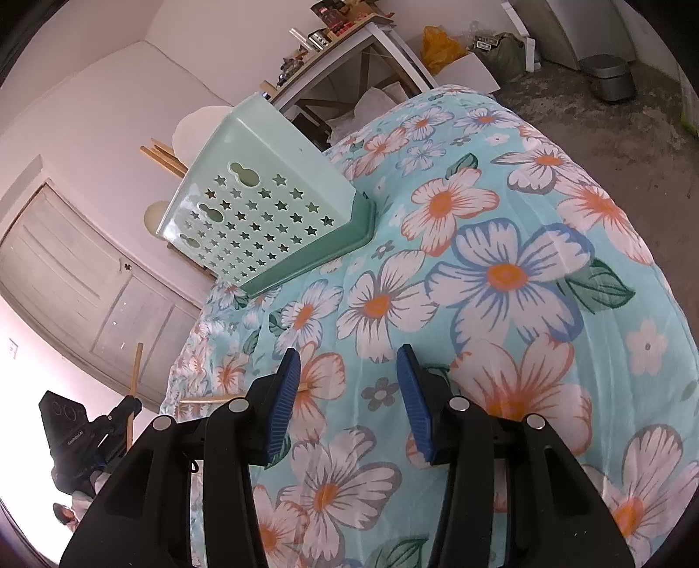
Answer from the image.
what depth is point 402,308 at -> 132 mm
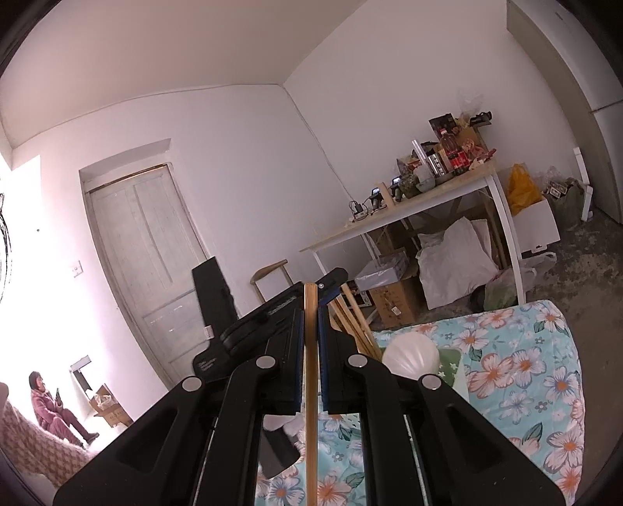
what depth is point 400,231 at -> 2026 mm
